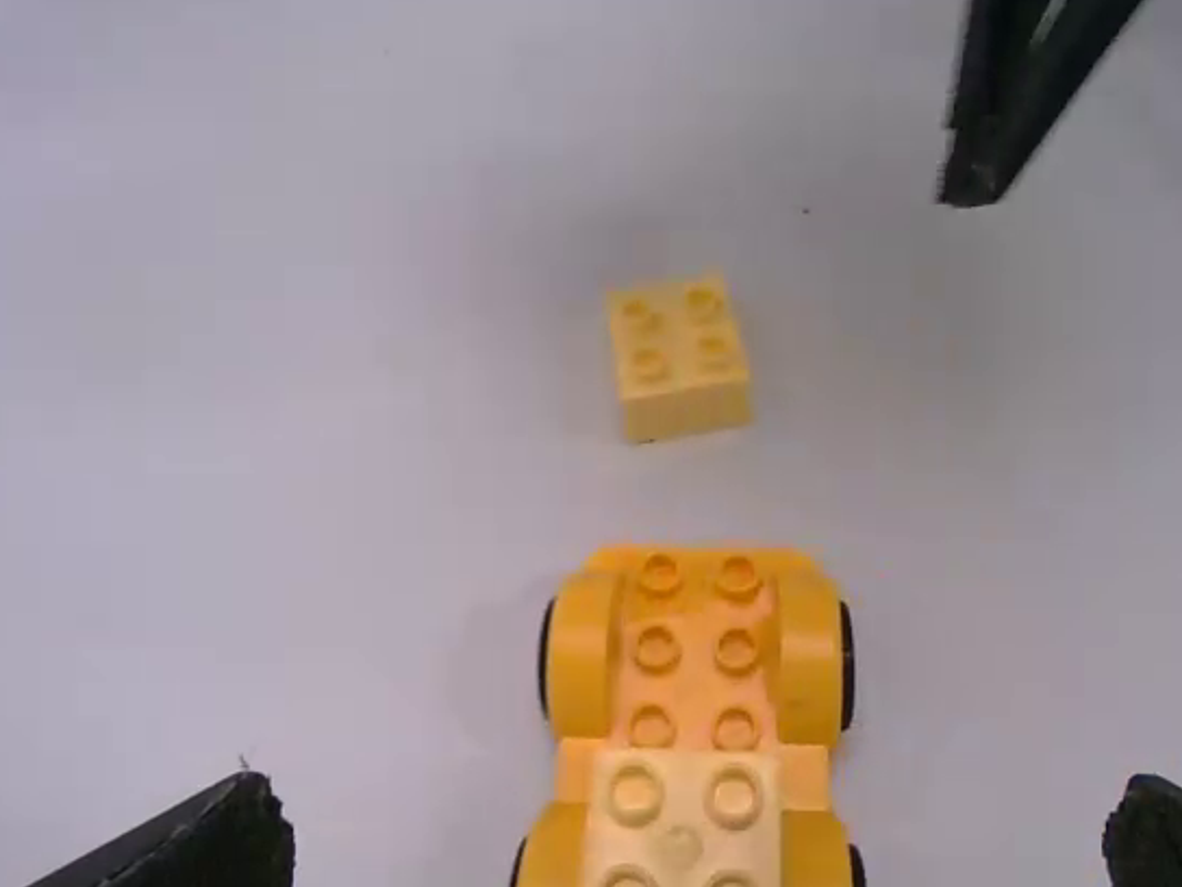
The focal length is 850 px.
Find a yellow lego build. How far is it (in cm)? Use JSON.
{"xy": [678, 351], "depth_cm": 21.1}
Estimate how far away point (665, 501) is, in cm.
21.1
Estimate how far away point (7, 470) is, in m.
0.225
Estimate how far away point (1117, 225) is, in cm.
25.2
